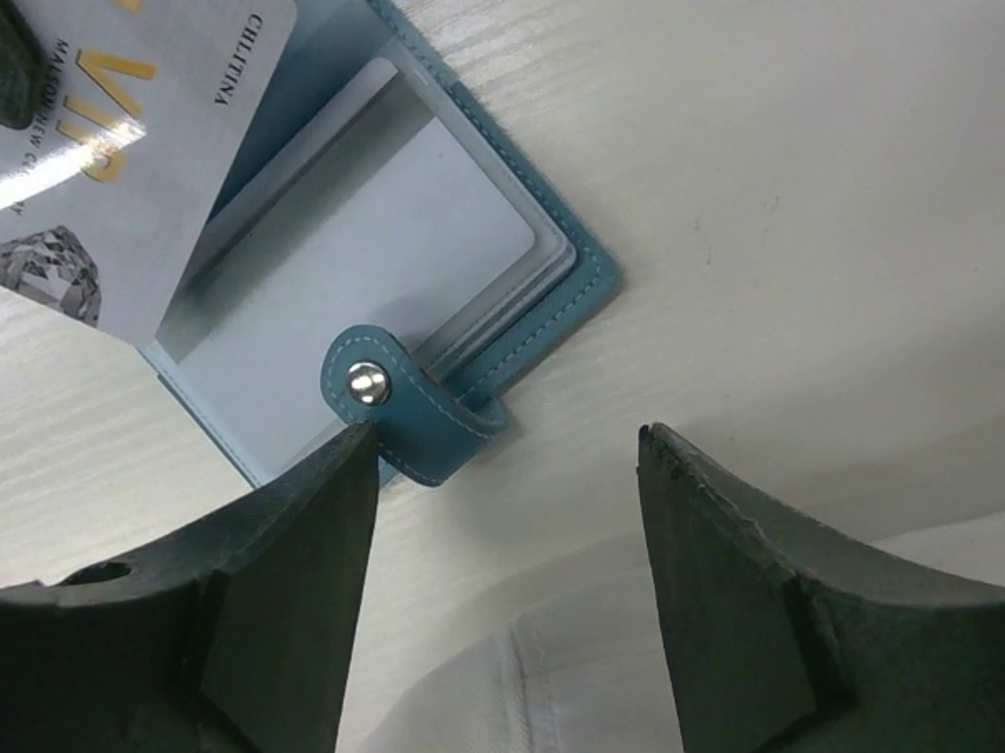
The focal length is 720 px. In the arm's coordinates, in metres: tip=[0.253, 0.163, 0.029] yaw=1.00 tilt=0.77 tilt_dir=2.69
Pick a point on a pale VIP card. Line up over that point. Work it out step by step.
Pale VIP card: pixel (62, 204)
Where the gripper would land: (513, 421)
Error right in the picture ≈ -0.085 m
Error up in the picture ≈ 0.047 m
Picture right, in the arm's axes = (cos(yaw), sin(yaw)) = (cos(1.00), sin(1.00)) = (0.540, 0.841)
Picture up, in the arm's axes = (-sin(yaw), cos(yaw)) = (-0.841, 0.540)
Move = error right × picture right + error up × picture up = -0.085 × (0.540, 0.841) + 0.047 × (-0.841, 0.540) = (-0.085, -0.046) m
New position = tip + move = (0.253, 0.163) + (-0.085, -0.046) = (0.168, 0.117) m
Distance to move = √((-0.085)² + (-0.046)²) = 0.097 m
Lined up before the move (within 0.02 m)? 0.097 ≥ 0.02, so no
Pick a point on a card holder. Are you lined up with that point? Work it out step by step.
Card holder: pixel (400, 269)
Where the gripper would land: (513, 421)
Error right in the picture ≈ -0.025 m
Error up in the picture ≈ 0.034 m
Picture right, in the arm's axes = (cos(yaw), sin(yaw)) = (cos(1.00), sin(1.00)) = (0.540, 0.841)
Picture up, in the arm's axes = (-sin(yaw), cos(yaw)) = (-0.841, 0.540)
Move = error right × picture right + error up × picture up = -0.025 × (0.540, 0.841) + 0.034 × (-0.841, 0.540) = (-0.042, -0.003) m
New position = tip + move = (0.253, 0.163) + (-0.042, -0.003) = (0.211, 0.160) m
Distance to move = √((-0.042)² + (-0.003)²) = 0.042 m
Lined up (within 0.02 m)? 0.042 ≥ 0.02, so no
